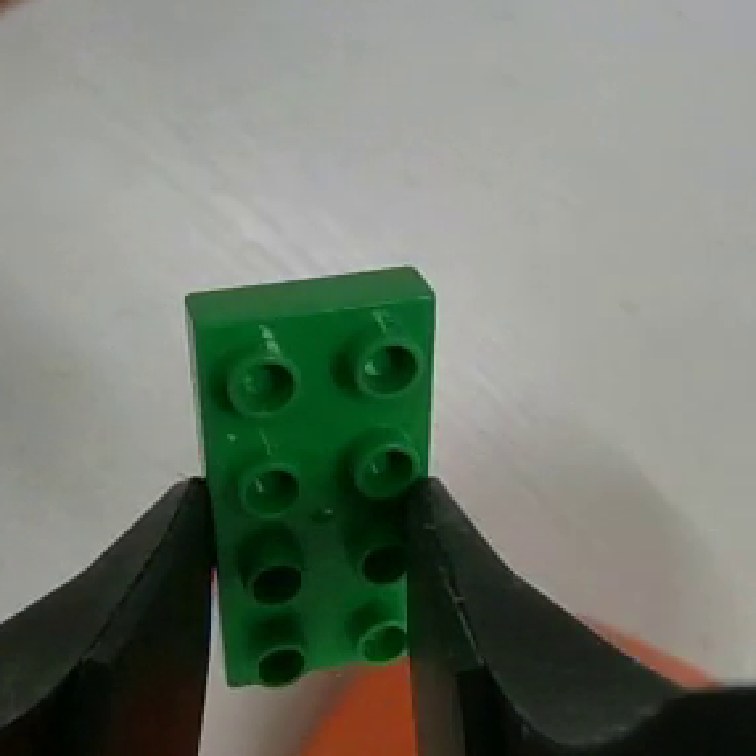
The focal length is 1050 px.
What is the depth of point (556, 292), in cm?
33.7
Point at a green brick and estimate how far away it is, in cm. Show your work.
Position in the image: (310, 482)
Endpoints: (211, 491), (429, 467)
Size in pixels = sqrt((429 - 211)**2 + (491 - 467)**2) = 219 px
Physical size ~ 3.0 cm
Distance = focal length * physical size / size in pixels = 1050 * 3.0 / 219 = 14.4 cm
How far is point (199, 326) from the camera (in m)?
0.127
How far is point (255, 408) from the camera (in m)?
0.131
